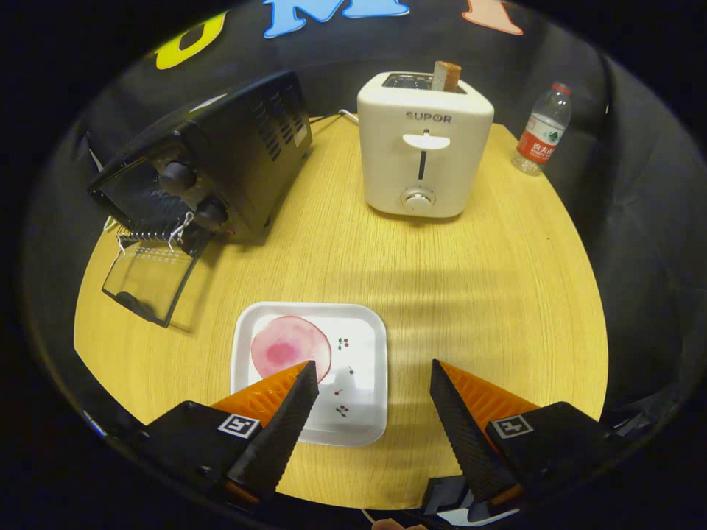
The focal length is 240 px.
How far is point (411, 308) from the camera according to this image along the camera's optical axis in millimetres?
211

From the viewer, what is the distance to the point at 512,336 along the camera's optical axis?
0.175m

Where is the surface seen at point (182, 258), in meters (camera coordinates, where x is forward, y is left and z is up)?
(0.300, 0.272, 0.012)

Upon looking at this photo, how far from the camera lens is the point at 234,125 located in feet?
0.550

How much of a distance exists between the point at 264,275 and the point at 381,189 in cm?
16.7

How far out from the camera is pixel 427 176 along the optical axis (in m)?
0.200

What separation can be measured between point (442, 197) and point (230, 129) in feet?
0.756

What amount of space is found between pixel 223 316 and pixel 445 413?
9.48 inches

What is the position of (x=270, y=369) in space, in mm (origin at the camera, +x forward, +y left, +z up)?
(185, 78, -107)

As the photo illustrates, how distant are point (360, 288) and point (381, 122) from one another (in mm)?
175

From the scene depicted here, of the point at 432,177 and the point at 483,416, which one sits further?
the point at 432,177

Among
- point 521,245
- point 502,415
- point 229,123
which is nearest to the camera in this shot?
point 502,415

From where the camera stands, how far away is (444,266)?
0.230 metres

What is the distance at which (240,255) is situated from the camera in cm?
27.8

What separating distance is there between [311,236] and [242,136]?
157 mm

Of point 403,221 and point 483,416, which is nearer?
point 483,416

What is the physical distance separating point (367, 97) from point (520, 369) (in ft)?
0.989

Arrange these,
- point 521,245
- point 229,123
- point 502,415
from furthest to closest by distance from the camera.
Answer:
point 521,245, point 229,123, point 502,415

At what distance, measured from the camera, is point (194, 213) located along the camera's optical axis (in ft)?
0.673

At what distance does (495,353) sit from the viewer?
170 millimetres

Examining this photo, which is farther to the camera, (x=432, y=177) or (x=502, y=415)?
(x=432, y=177)

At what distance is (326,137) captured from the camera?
41.0 cm

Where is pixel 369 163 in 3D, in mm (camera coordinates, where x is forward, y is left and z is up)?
(209, -13, 113)
